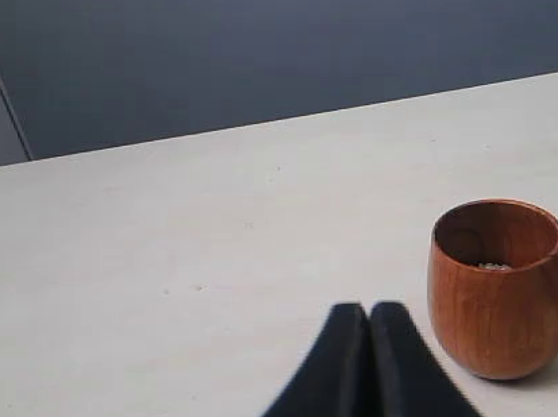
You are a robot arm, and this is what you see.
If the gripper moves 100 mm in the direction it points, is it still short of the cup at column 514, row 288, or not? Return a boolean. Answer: true
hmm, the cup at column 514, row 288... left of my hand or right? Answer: I'd say right.
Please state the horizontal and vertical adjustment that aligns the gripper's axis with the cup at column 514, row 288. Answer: Go 71 mm to the right and 89 mm down.
